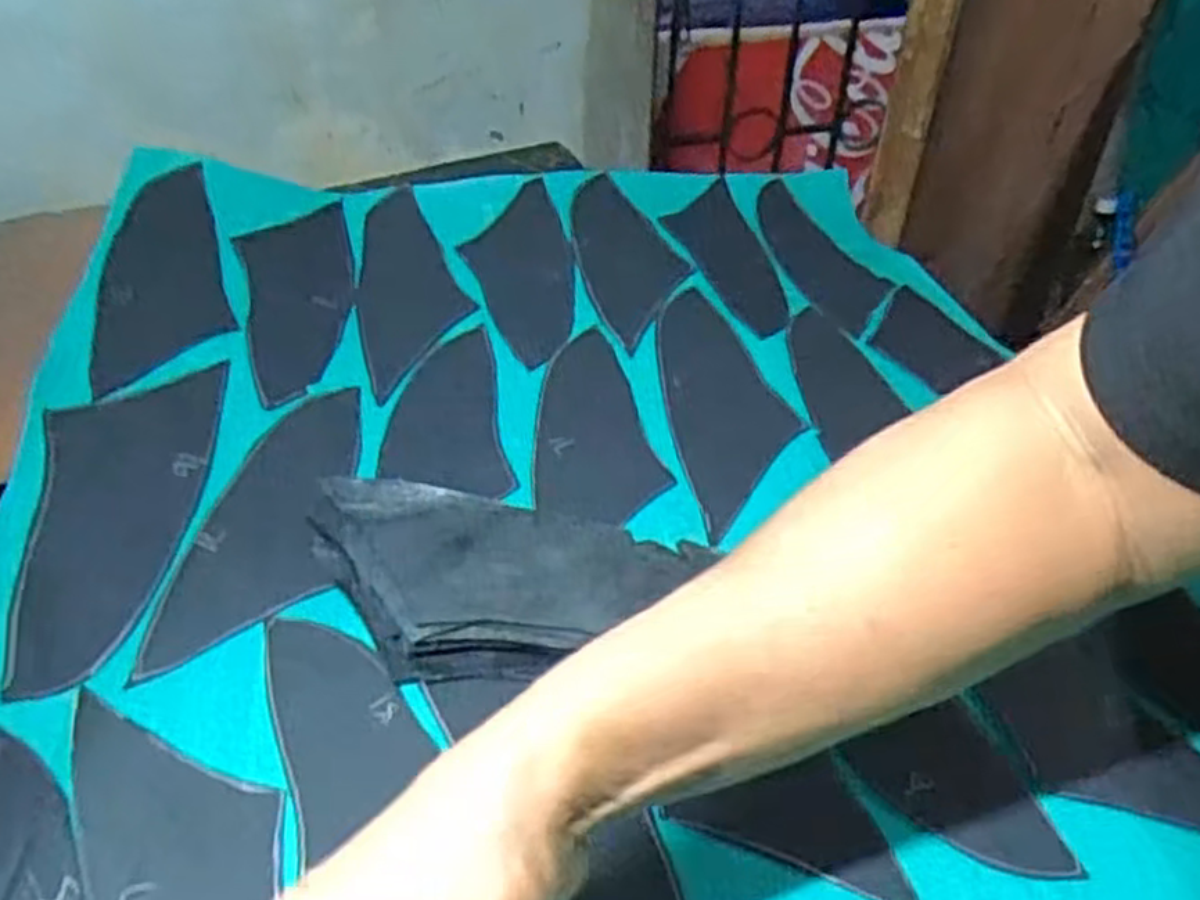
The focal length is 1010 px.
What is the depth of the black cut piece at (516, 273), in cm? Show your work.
Endpoints: (541, 179), (530, 368)
Physical size ≈ 12.5 cm
Size in pixels = √((541 − 530)² + (368 − 179)²) = 189 px
Distance from the camera = focal length × physical size ÷ size in pixels = 1010 × 12.5 ÷ 189 = 66.8 cm
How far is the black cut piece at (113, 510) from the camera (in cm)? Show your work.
Endpoints: (226, 366), (5, 699)
Physical size ≈ 18.7 cm
Size in pixels = √((226 − 5)² + (699 − 366)²) = 400 px
Distance from the camera = focal length × physical size ÷ size in pixels = 1010 × 18.7 ÷ 400 = 47.2 cm
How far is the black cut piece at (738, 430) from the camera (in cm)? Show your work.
Endpoints: (675, 296), (748, 501)
Physical size ≈ 12.2 cm
Size in pixels = √((748 − 675)² + (501 − 296)²) = 218 px
Distance from the camera = focal length × physical size ÷ size in pixels = 1010 × 12.2 ÷ 218 = 56.5 cm
